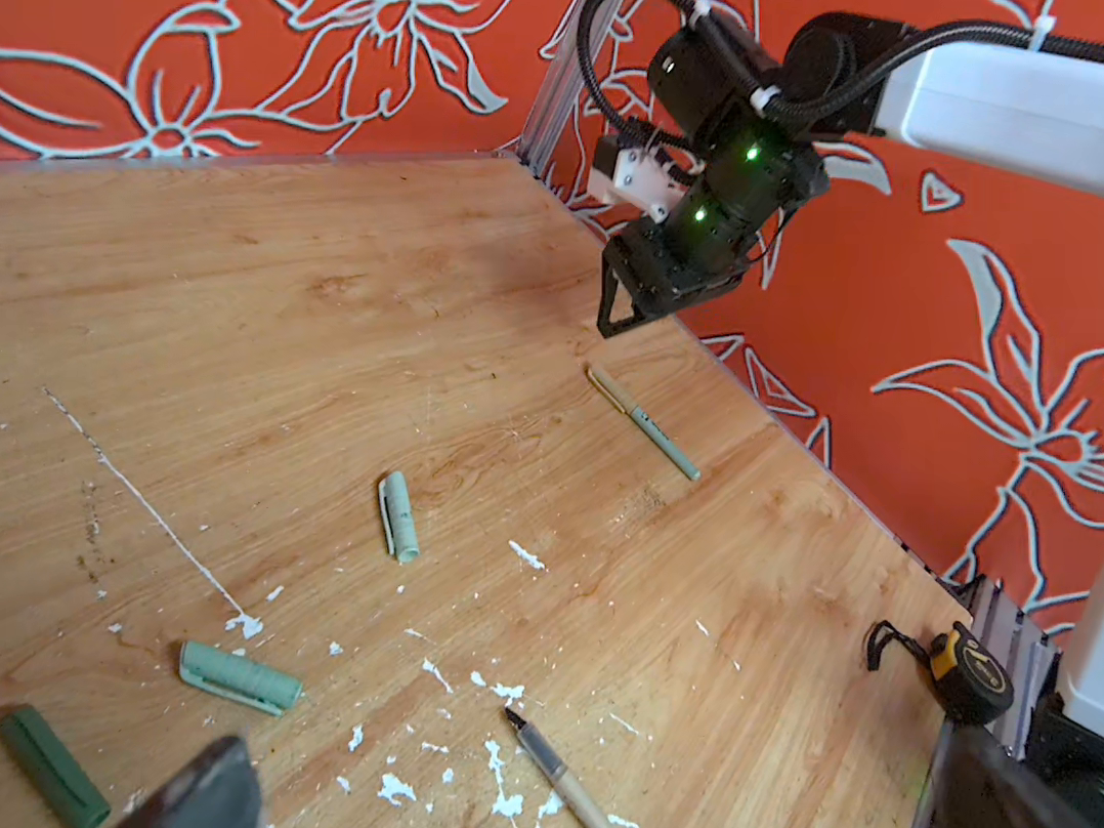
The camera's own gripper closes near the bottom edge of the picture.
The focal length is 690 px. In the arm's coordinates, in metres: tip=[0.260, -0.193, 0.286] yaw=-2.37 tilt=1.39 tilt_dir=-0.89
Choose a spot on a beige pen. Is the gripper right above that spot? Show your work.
Beige pen: at (536, 743)
Where the gripper would land: below the image
Error right in the image ~ 0.099 m
Error up in the image ~ 0.139 m
Image right, in the arm's axes = (cos(yaw), sin(yaw)) = (cos(-2.37), sin(-2.37)) = (-0.717, -0.697)
Image up, in the arm's axes = (-sin(yaw), cos(yaw)) = (0.697, -0.717)
Move = error right * image right + error up * image up = 0.099 * (-0.717, -0.697) + 0.139 * (0.697, -0.717) = (0.026, -0.169) m
Goal = tip + move = (0.260, -0.193) + (0.026, -0.169) = (0.286, -0.362) m
Distance to move = sqrt(0.026**2 + (-0.169)**2) = 0.171 m
Lined up (within 0.02 m)? 0.171 >= 0.02, so no
